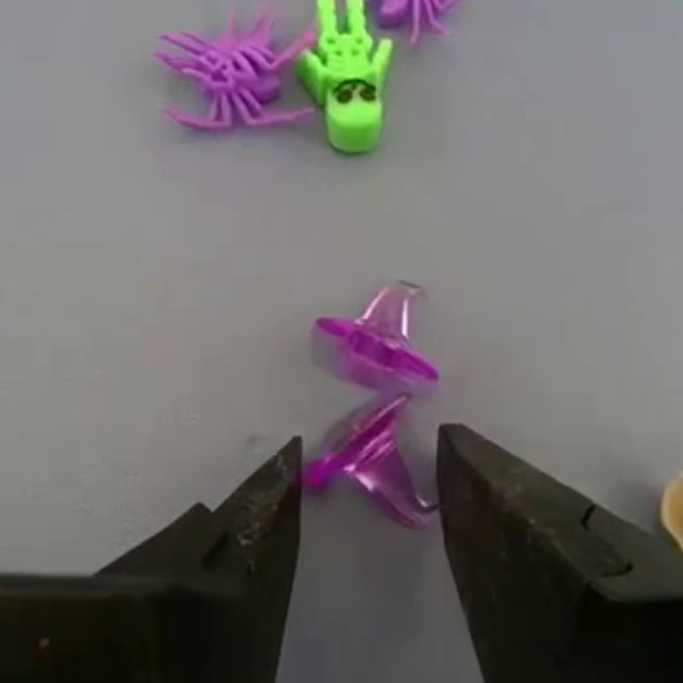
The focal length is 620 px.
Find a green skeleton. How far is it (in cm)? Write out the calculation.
Location: (340, 65)
Endpoints: (298, 68), (384, 80)
Apparent size = sqrt((384 - 298)^2 + (80 - 68)^2) = 87 px
True size: about 1.9 cm
Depth = focal length * true size / apparent size = 620 * 1.9 / 87 = 13.5 cm
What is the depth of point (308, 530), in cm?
10.5
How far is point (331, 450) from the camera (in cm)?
10.9
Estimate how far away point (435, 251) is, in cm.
12.4
